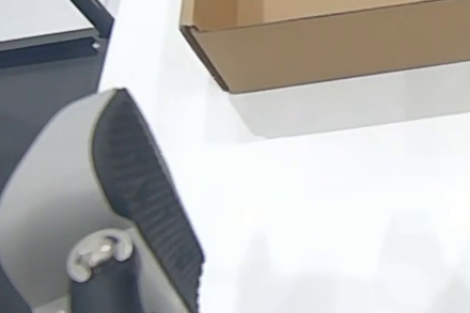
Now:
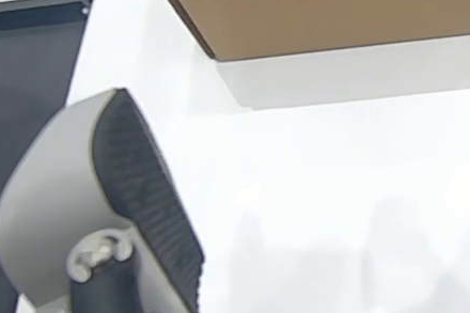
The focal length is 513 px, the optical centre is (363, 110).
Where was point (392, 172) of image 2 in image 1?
[399, 193]
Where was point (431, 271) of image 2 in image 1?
[439, 287]
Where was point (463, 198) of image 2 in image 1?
[467, 216]
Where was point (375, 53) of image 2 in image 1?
[379, 81]
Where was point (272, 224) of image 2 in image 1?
[287, 247]
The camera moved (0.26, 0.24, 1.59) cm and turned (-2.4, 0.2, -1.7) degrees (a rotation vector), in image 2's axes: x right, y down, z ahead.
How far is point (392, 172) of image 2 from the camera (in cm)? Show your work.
In image 1: (399, 193)
Lens distortion: small
Corrected for the turn = (399, 193) rotated by (2.4, -0.2, 1.7) degrees = (395, 172)
Disparity in x = 395 − 392 = 3 px, too small to triangulate
Depth by eye ≈ 26.8 cm
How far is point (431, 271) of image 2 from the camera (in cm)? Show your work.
In image 1: (439, 287)
Lens distortion: small
Corrected for the turn = (439, 287) rotated by (2.4, -0.2, 1.7) degrees = (431, 265)
Disparity in y = 265 − 271 = -6 px, too small to triangulate
Depth by eye ≈ 24.6 cm
